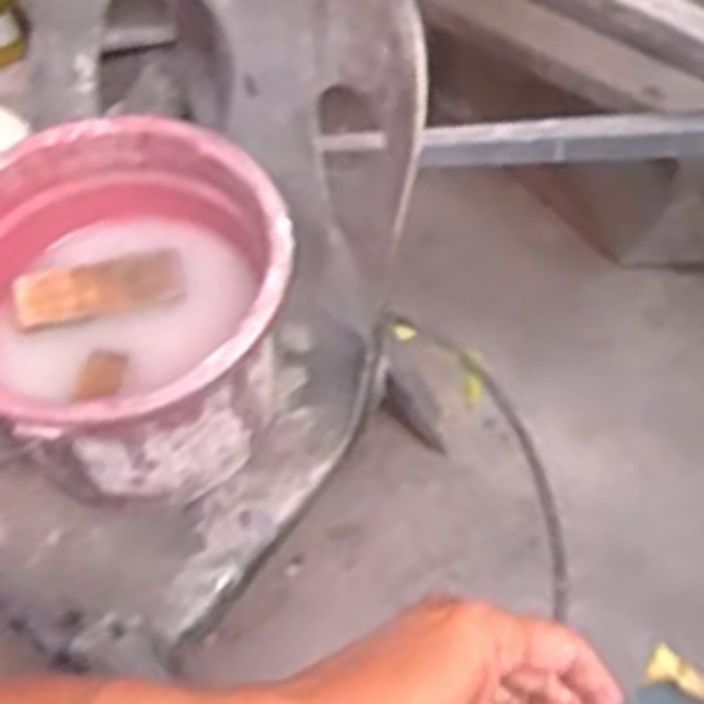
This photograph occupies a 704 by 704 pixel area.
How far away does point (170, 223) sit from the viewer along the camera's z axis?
3.791 feet

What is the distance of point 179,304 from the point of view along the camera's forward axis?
1152mm

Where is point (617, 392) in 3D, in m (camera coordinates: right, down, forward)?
(0.341, 0.052, 1.675)

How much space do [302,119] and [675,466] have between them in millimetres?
734

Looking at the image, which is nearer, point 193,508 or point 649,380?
point 193,508

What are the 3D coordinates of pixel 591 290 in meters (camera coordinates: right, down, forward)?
(0.321, -0.082, 1.740)

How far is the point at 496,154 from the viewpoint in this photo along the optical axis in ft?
3.789

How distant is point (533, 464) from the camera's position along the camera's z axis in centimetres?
164.4

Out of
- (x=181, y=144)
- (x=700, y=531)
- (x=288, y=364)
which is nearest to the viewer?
(x=181, y=144)

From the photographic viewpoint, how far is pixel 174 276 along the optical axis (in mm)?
1157

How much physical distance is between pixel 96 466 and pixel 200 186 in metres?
0.247

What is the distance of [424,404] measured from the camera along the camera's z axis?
167.4 centimetres

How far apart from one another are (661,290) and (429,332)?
1.030 ft

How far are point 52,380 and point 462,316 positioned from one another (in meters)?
0.732

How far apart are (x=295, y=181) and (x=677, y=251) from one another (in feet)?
2.279

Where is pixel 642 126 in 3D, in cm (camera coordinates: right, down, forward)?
(23.7, -18.4, 105.0)

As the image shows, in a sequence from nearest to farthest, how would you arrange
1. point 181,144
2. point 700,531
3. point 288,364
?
point 181,144, point 288,364, point 700,531

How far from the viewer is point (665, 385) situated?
1.664 metres

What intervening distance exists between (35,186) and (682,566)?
0.886m

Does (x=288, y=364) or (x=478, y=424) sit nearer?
(x=288, y=364)

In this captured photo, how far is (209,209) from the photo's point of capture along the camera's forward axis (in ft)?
3.714

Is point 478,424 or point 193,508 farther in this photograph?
point 478,424

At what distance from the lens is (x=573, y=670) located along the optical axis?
508 mm
